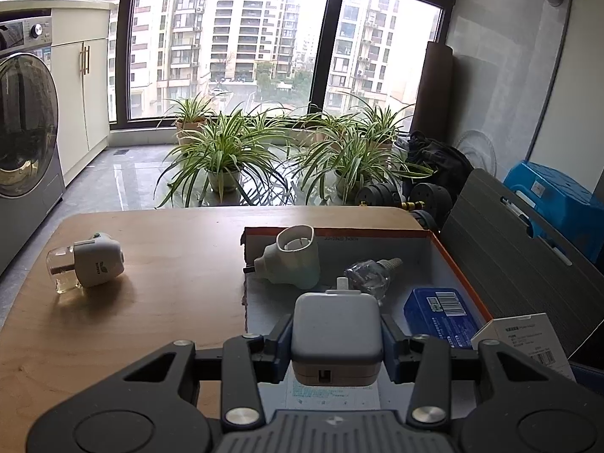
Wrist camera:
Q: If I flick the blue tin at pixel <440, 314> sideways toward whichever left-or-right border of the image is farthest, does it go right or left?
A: left
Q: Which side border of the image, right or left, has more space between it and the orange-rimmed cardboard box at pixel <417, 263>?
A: left
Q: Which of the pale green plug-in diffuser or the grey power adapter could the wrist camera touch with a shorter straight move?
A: the grey power adapter
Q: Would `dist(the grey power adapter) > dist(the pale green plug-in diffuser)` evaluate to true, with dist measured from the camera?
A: no
